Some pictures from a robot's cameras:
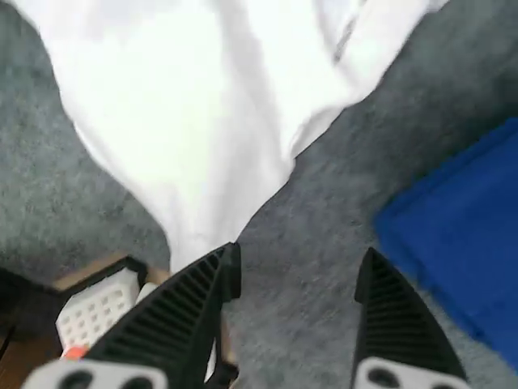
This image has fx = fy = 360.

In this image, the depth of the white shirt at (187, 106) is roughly 195 millimeters.
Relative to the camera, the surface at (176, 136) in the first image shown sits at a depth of 202 millimeters.
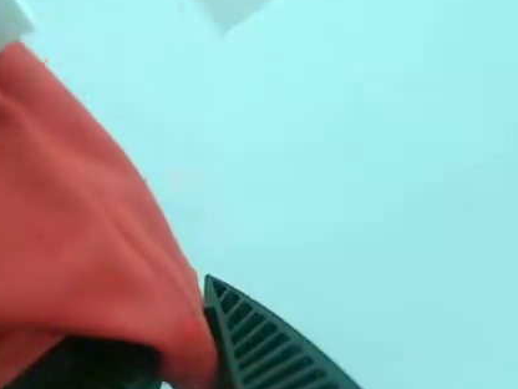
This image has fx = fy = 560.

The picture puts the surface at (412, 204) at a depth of 536 millimeters.
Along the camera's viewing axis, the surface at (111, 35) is 487 millimeters out.
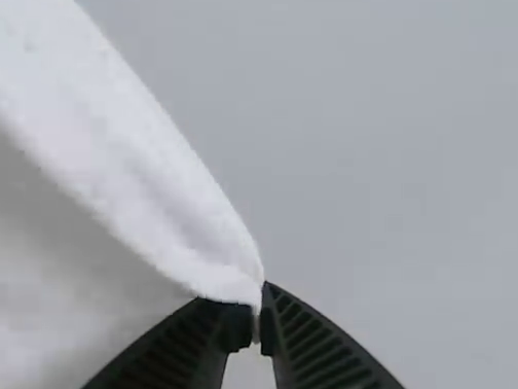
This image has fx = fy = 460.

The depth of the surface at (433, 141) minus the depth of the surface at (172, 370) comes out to 139 millimeters.
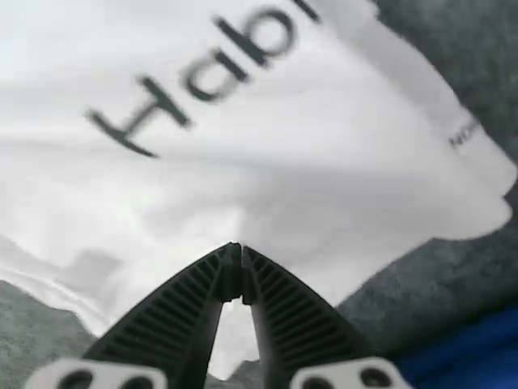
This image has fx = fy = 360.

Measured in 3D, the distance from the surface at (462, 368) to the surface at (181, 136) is 142 millimeters.
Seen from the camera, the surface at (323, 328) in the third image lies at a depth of 103 millimeters.
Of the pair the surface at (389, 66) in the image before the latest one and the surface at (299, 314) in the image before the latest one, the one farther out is the surface at (389, 66) in the image before the latest one.
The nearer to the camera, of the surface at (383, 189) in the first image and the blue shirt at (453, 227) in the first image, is the blue shirt at (453, 227) in the first image.
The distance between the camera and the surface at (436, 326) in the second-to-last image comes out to 249 millimeters.
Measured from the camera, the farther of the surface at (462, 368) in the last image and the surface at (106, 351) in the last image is the surface at (462, 368) in the last image.
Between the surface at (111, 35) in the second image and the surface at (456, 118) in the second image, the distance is 321 millimeters.
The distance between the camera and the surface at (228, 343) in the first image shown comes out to 265 millimeters.
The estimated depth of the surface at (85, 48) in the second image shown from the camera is 488 millimeters.
